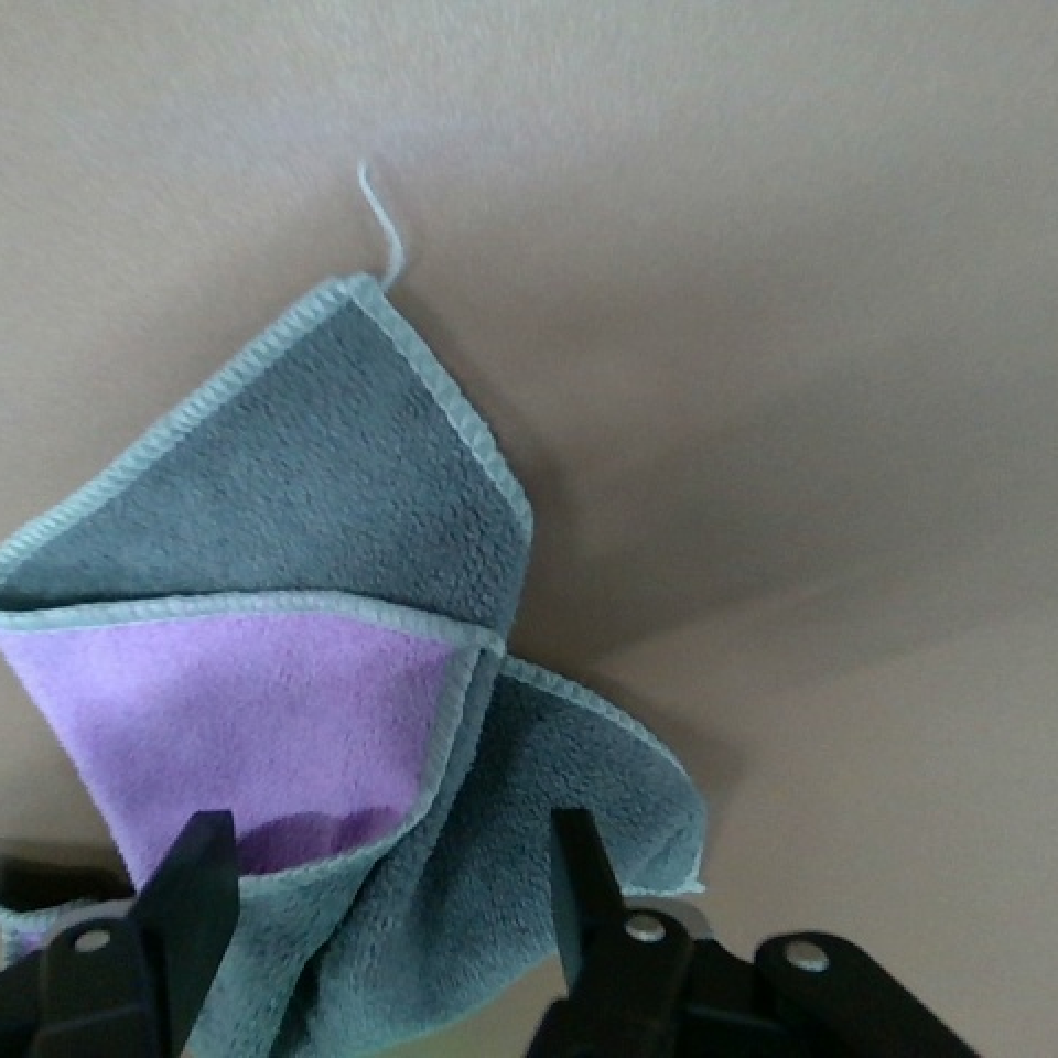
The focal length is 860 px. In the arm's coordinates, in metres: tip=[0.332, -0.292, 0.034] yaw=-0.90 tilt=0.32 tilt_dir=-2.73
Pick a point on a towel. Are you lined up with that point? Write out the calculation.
Towel: pixel (325, 662)
Where the gripper would land: (404, 783)
Gap right in the picture: about -0.021 m
Gap up in the picture: about 0.015 m
Picture right, in the arm's axes = (cos(yaw), sin(yaw)) = (cos(-0.90), sin(-0.90)) = (0.622, -0.783)
Picture up, in the arm's axes = (-sin(yaw), cos(yaw)) = (0.783, 0.622)
Move = gap right * picture right + gap up * picture up = -0.021 * (0.622, -0.783) + 0.015 * (0.783, 0.622) = (-0.001, 0.026) m
Goal = tip + move = (0.332, -0.292) + (-0.001, 0.026) = (0.331, -0.266) m
Distance to move = sqrt((-0.001)^2 + 0.026^2) = 0.026 m
Lined up (within 0.02 m)? 0.026 >= 0.02, so no
